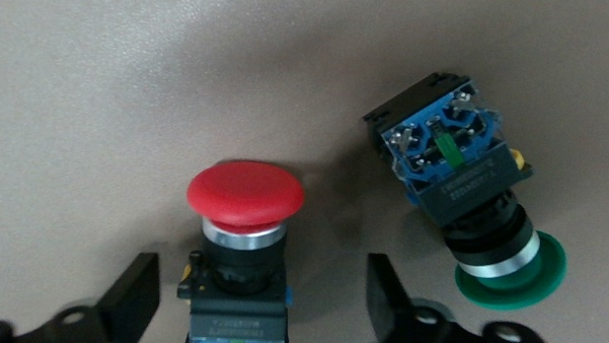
Locate a red button and estimate the distance from the camera (cm).
Answer: 244,219, 12.4 centimeters
